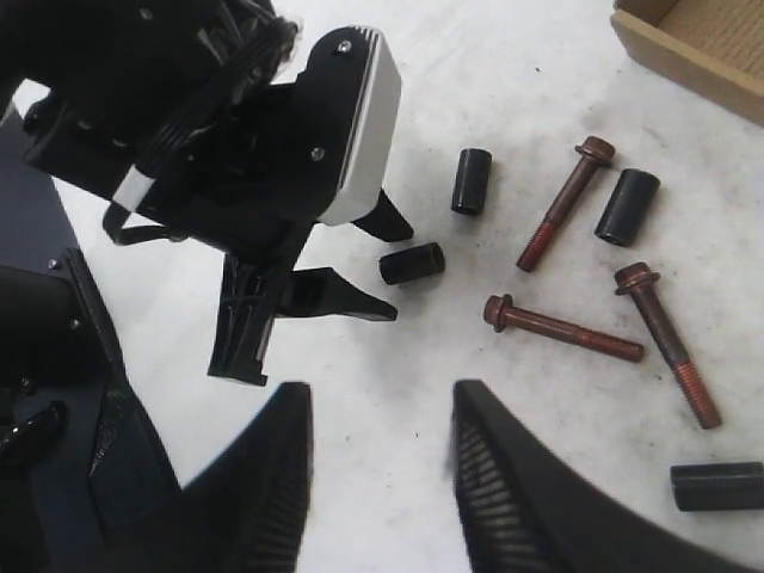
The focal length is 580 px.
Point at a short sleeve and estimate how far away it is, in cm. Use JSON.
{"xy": [412, 263], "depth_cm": 32.2}
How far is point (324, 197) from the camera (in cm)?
19.6
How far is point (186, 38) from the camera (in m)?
0.18
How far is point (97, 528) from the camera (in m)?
0.42
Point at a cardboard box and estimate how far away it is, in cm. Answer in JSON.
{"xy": [681, 54], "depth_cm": 25.0}
